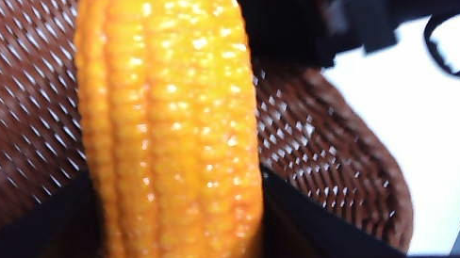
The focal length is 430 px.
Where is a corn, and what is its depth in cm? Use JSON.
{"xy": [167, 107], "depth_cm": 9.7}
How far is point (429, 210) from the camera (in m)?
0.412
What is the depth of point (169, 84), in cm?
9.7
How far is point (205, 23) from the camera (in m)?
0.102
